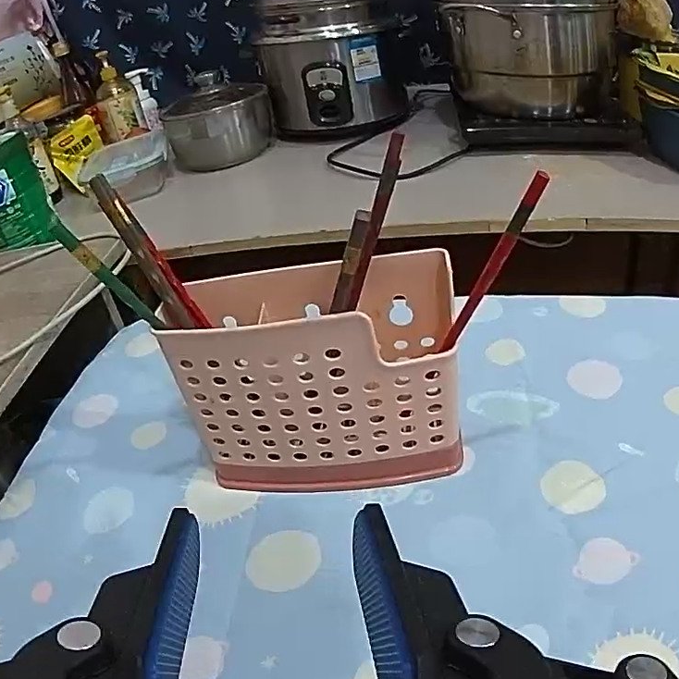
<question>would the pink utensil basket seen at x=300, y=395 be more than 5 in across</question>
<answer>Yes.</answer>
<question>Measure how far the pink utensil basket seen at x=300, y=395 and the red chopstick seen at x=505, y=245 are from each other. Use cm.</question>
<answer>Around 15.3 cm.</answer>
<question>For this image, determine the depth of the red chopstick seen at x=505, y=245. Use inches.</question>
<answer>Around 11.3 in.</answer>
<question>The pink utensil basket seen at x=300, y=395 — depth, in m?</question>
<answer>Around 0.356 m.</answer>
